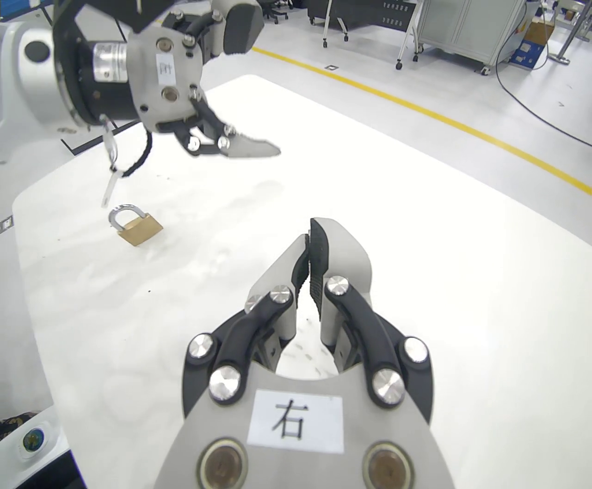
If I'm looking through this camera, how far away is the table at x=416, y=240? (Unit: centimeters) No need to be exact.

29 cm

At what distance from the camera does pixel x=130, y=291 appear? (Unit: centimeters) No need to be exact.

27 cm

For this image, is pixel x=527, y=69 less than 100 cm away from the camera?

nope

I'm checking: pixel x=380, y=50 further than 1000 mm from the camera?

yep

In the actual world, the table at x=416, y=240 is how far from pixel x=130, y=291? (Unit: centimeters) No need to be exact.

37 cm

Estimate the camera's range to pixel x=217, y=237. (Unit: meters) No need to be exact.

0.30 m

